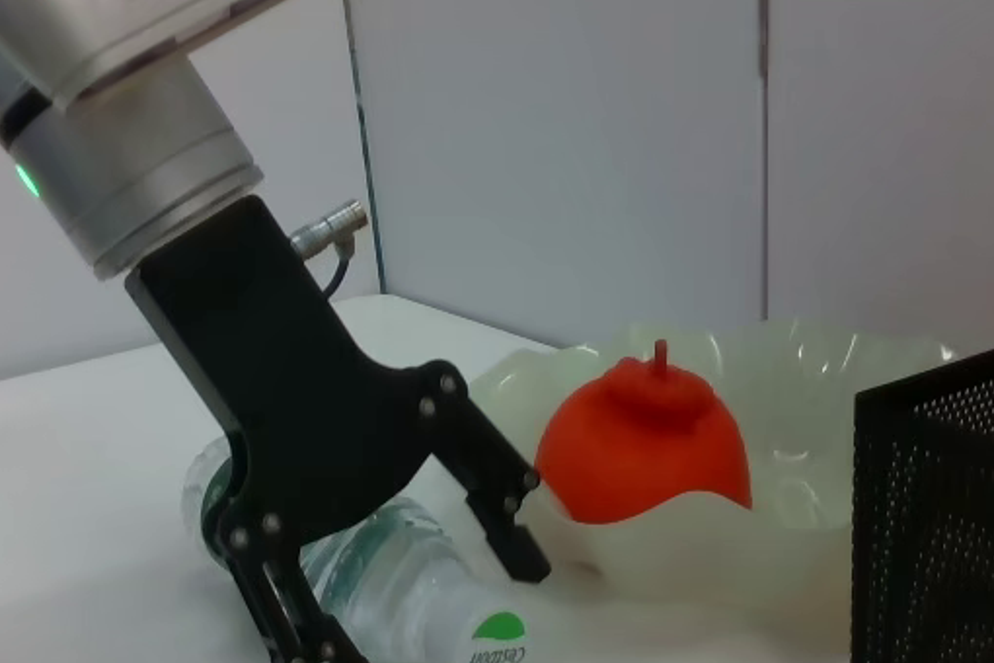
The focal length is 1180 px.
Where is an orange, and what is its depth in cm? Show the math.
Location: (644, 447)
Opposite edges: (539, 443), (735, 420)
Span in the image = √((735 - 539)² + (443 - 420)²) = 197 px
Physical span ≈ 7.6 cm
Distance from the camera = focal length × physical span / span in the image = 1180 × 7.6 / 197 = 45.5 cm
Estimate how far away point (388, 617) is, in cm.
37.0
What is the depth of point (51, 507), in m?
0.58
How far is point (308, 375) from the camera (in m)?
0.32
